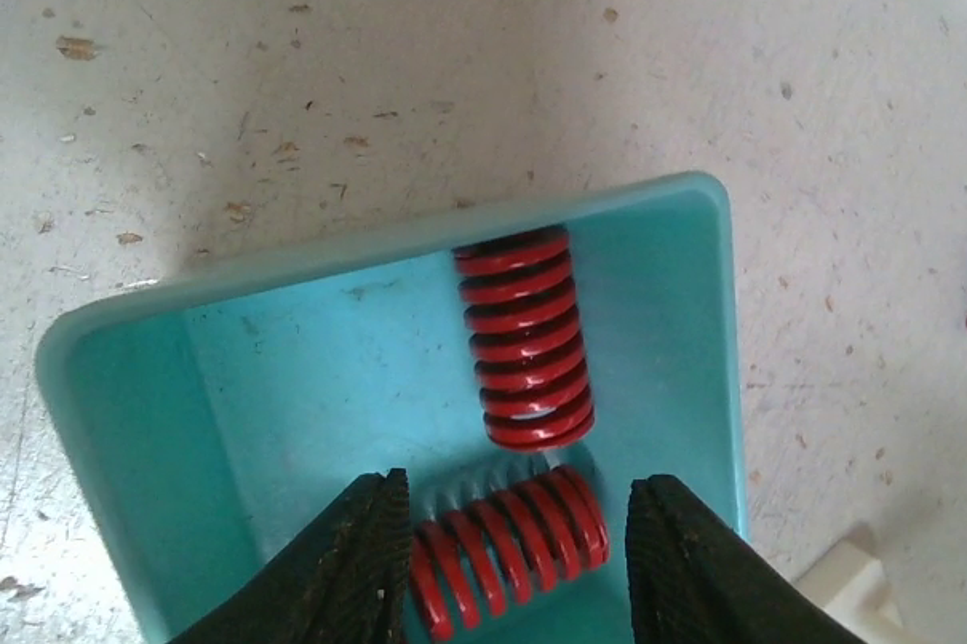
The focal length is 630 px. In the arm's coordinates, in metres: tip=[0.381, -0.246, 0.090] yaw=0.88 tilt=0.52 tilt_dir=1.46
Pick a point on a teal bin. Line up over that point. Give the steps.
Teal bin: at (221, 398)
Spot straight below the gripper: (401, 372)
Offset right in the picture ~ -0.045 m
Offset up in the picture ~ -0.001 m
Picture right, in the arm's axes = (cos(yaw), sin(yaw)) = (cos(0.88), sin(0.88)) = (0.637, 0.771)
Picture up, in the arm's axes = (-sin(yaw), cos(yaw)) = (-0.771, 0.637)
Move = offset right * picture right + offset up * picture up = -0.045 * (0.637, 0.771) + (-0.001) * (-0.771, 0.637) = (-0.028, -0.035) m
Target = tip + move = (0.381, -0.246) + (-0.028, -0.035) = (0.353, -0.281) m
Distance to move = sqrt((-0.028)**2 + (-0.035)**2) = 0.045 m
Already lined up (within 0.02 m)? 0.045 >= 0.02, so no
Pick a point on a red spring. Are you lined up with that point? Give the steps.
Red spring: at (517, 290)
Spot straight below the gripper: (401, 372)
Offset right in the picture ~ 0.021 m
Offset up in the picture ~ 0.024 m
Picture right, in the arm's axes = (cos(yaw), sin(yaw)) = (cos(0.88), sin(0.88)) = (0.637, 0.771)
Picture up, in the arm's axes = (-sin(yaw), cos(yaw)) = (-0.771, 0.637)
Move = offset right * picture right + offset up * picture up = 0.021 * (0.637, 0.771) + 0.024 * (-0.771, 0.637) = (-0.005, 0.031) m
Target = tip + move = (0.381, -0.246) + (-0.005, 0.031) = (0.376, -0.215) m
Distance to move = sqrt((-0.005)**2 + 0.031**2) = 0.031 m
Lined up (within 0.02 m)? 0.031 >= 0.02, so no
